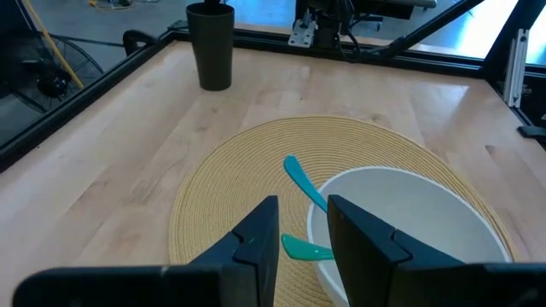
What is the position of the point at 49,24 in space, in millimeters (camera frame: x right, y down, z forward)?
(-2329, -1362, 2818)

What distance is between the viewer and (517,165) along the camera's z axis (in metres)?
0.39

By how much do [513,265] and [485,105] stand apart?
1.997 feet

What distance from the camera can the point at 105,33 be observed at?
2.74 metres

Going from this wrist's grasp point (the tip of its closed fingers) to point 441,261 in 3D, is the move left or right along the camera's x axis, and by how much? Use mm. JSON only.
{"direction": "right", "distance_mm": 25}

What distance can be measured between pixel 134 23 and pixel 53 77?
190.8cm

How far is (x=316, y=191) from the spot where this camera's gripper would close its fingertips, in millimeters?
129

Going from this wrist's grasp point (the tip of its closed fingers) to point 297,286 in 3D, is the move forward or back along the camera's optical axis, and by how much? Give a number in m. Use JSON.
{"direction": "forward", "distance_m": 0.141}

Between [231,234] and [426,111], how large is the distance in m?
0.51

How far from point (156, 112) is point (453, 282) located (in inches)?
18.29

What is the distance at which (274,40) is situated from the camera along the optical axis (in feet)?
2.14

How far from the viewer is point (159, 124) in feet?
1.38

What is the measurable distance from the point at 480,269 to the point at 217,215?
0.29 meters

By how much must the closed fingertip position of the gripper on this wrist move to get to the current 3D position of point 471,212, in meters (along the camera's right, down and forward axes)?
(0.155, 0.028, 0.120)

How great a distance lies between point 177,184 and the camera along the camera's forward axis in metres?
0.33

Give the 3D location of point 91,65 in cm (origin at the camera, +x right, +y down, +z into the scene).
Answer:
(-98.1, -48.8, 146.3)

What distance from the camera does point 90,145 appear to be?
0.38 m

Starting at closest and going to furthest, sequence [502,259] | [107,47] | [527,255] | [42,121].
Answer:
1. [502,259]
2. [527,255]
3. [42,121]
4. [107,47]

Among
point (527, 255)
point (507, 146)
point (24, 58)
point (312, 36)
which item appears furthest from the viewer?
point (24, 58)

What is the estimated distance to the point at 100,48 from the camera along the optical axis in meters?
2.50

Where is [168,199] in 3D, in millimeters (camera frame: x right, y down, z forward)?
(-123, 50, 317)

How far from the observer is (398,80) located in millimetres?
566

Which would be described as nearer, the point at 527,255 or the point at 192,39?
the point at 527,255

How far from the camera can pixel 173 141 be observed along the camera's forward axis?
1.287 feet

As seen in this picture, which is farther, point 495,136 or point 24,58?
point 24,58

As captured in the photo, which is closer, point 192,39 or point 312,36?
point 192,39

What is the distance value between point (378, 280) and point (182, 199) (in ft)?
0.93
